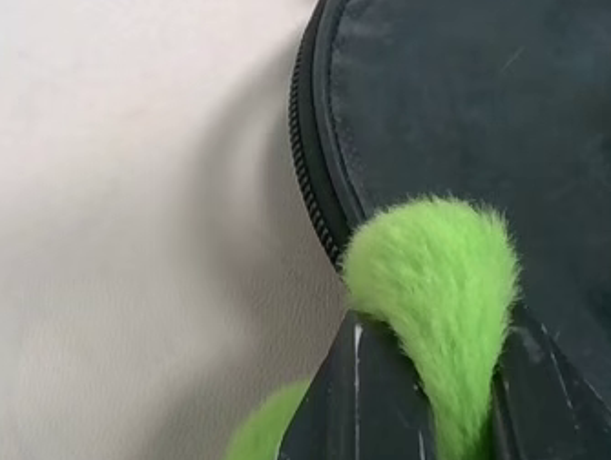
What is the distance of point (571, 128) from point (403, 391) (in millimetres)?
90

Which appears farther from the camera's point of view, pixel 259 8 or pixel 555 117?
pixel 259 8

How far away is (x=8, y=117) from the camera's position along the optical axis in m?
0.18

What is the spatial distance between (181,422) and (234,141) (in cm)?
7.0

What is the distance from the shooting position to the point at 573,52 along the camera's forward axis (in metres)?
0.15

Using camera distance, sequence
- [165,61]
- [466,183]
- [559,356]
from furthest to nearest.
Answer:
[165,61], [466,183], [559,356]

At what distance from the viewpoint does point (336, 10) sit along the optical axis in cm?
14.8

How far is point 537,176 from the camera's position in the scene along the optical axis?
0.433ft

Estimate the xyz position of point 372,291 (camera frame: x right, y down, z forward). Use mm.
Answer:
(7, 7, 78)

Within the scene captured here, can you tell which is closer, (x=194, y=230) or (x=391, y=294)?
(x=391, y=294)

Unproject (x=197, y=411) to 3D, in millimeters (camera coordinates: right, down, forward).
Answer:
(-20, 34, 134)

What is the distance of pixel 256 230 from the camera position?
158mm

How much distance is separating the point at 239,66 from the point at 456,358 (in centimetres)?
13.5

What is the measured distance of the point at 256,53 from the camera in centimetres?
19.1

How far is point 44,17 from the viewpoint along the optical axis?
0.671ft

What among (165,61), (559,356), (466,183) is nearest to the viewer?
(559,356)

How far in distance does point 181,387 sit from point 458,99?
0.08m

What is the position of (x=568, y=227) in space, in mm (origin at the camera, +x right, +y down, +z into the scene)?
(47, -1, 124)

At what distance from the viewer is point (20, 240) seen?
0.521 ft

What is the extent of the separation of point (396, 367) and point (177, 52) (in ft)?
0.47

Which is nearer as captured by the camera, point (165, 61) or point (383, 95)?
point (383, 95)

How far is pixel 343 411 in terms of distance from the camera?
0.07 m
